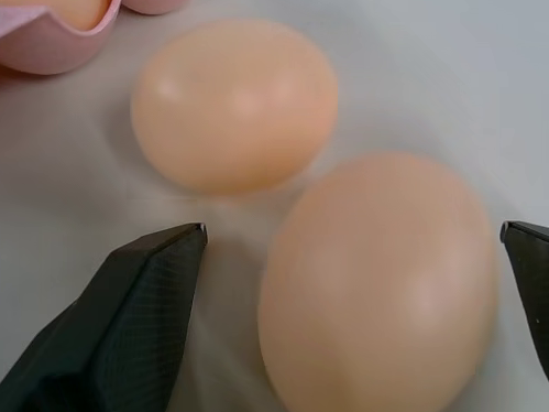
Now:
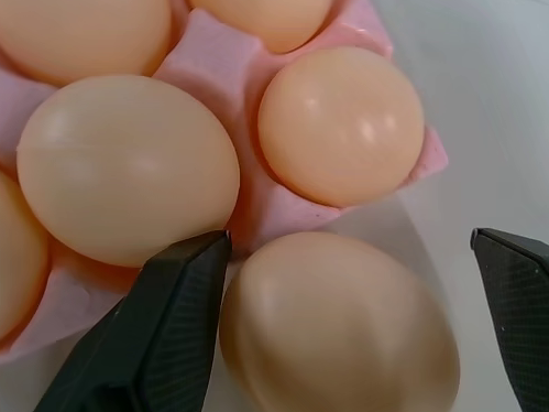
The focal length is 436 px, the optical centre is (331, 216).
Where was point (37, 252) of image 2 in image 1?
out of view
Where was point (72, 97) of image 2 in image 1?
out of view
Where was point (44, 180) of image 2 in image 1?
out of view
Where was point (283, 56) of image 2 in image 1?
out of view
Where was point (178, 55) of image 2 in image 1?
out of view
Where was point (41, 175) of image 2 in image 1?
out of view
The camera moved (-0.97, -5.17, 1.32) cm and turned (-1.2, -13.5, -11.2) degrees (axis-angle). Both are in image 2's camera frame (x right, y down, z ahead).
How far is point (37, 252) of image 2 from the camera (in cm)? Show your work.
In image 1: out of view, so can't triangulate
Estimated depth ≈ 8.1 cm
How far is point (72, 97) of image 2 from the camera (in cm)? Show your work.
In image 1: out of view, so can't triangulate
Estimated depth ≈ 7.7 cm
